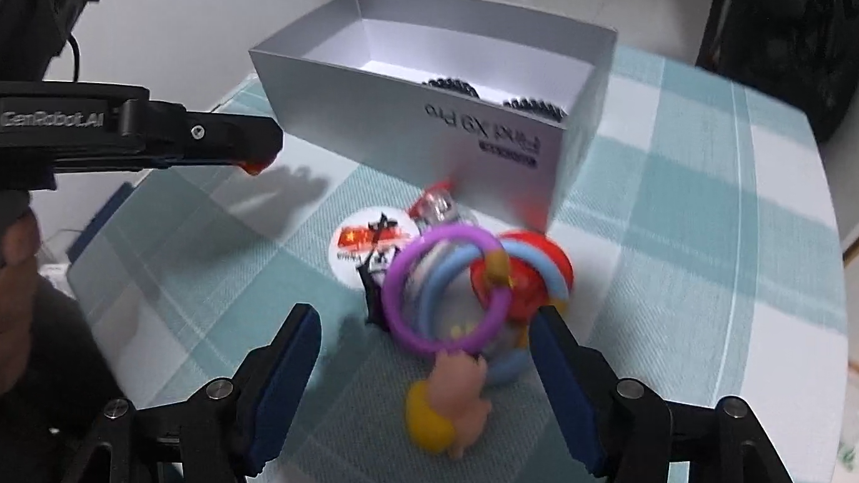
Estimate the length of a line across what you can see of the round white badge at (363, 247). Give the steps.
Actual size ~ 4.1 cm
Edges: (338, 279), (396, 208)
Apparent size = sqrt((396 - 338)**2 + (279 - 208)**2) = 92 px
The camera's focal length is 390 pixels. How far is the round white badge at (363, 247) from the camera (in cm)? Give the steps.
Depth = focal length * actual size / apparent size = 390 * 4.1 / 92 = 17.4 cm
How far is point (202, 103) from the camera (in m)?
0.90
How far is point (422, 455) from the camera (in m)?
0.11
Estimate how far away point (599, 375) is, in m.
0.07
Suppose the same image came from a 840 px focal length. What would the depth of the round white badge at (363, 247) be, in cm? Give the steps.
Depth = focal length * actual size / apparent size = 840 * 4.1 / 92 = 37.4 cm
